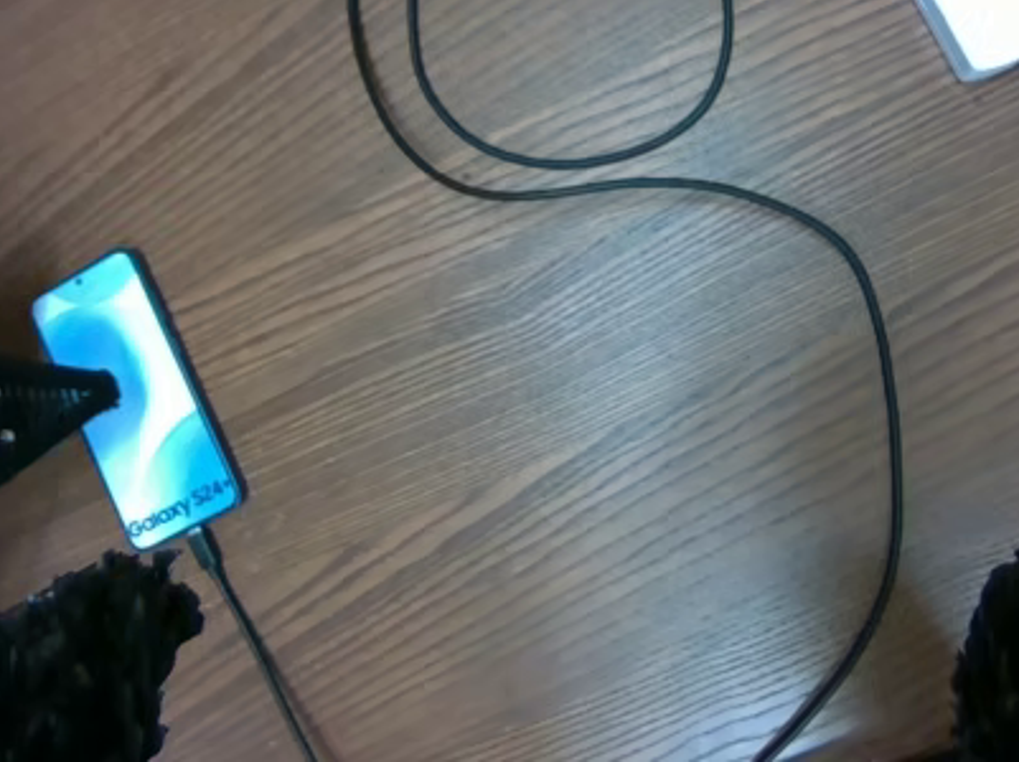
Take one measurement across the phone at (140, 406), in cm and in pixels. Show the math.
Real span ≈ 15.7 cm
Edge pixels: (81, 273), (193, 526)
Apparent span = √((193 - 81)² + (526 - 273)²) = 277 px
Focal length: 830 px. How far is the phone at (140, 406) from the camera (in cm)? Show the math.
Depth = focal length × real span / apparent span = 830 × 15.7 / 277 = 47.0 cm
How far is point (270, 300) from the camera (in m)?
0.45
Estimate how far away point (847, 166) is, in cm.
39.8
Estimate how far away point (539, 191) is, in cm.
41.8
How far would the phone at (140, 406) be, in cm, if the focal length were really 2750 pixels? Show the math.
Depth = focal length × real span / apparent span = 2750 × 15.7 / 277 = 155.9 cm
